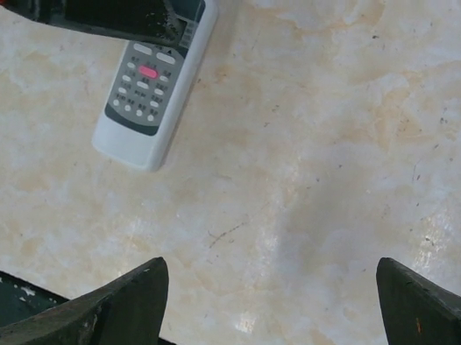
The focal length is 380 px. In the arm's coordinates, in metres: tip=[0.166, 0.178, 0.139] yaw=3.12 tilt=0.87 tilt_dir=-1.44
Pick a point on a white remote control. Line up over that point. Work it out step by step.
White remote control: pixel (157, 69)
Spot straight below the gripper: (306, 239)
Offset right in the image ≈ -0.104 m
Offset up in the image ≈ 0.121 m
Image right, in the arm's axes = (cos(yaw), sin(yaw)) = (cos(3.12), sin(3.12)) = (-1.000, 0.022)
Image up, in the arm's axes = (-sin(yaw), cos(yaw)) = (-0.022, -1.000)
Move = offset right × image right + offset up × image up = -0.104 × (-1.000, 0.022) + 0.121 × (-0.022, -1.000) = (0.101, -0.123) m
Goal = tip + move = (0.166, 0.178) + (0.101, -0.123) = (0.267, 0.055) m
Distance to move = √(0.101² + (-0.123)²) = 0.159 m
Lined up already (within 0.02 m)? 0.159 ≥ 0.02, so no
